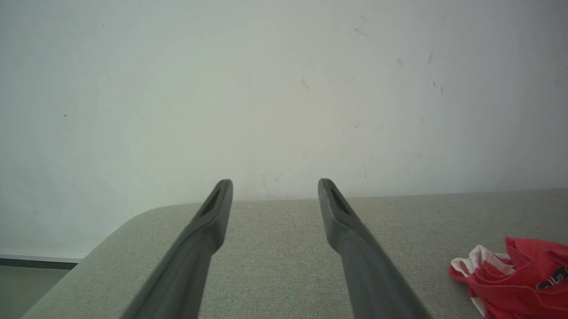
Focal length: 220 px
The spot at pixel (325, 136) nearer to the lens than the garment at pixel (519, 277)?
Nope.
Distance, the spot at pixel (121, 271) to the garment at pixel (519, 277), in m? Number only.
0.474
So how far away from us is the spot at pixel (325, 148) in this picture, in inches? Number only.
21.4
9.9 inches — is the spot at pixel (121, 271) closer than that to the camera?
Nope.
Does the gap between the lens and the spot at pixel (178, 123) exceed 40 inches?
Nope.
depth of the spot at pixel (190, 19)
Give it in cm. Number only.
44.5
